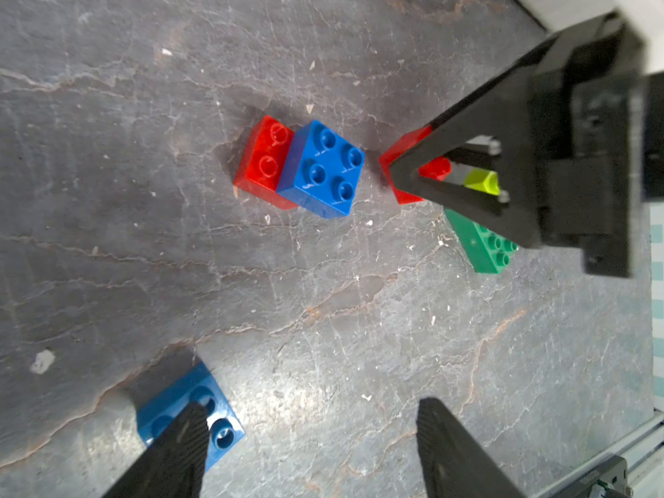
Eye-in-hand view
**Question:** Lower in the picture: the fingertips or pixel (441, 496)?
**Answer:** pixel (441, 496)

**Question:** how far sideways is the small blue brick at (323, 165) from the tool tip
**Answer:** 0.6 cm right

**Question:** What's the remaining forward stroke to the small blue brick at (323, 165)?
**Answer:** 7.8 cm

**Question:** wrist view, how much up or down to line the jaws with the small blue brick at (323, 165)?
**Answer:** 5.4 cm up

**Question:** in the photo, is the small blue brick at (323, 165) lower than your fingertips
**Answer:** no

